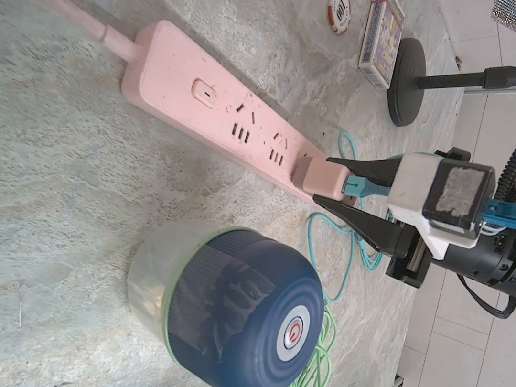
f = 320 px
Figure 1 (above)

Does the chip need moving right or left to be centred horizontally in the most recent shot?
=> left
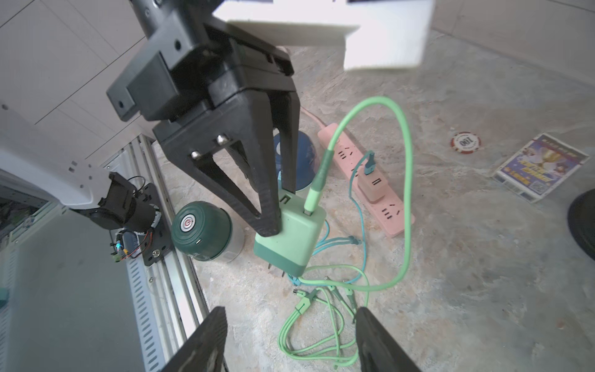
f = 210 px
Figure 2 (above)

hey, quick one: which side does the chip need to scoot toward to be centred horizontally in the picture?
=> left
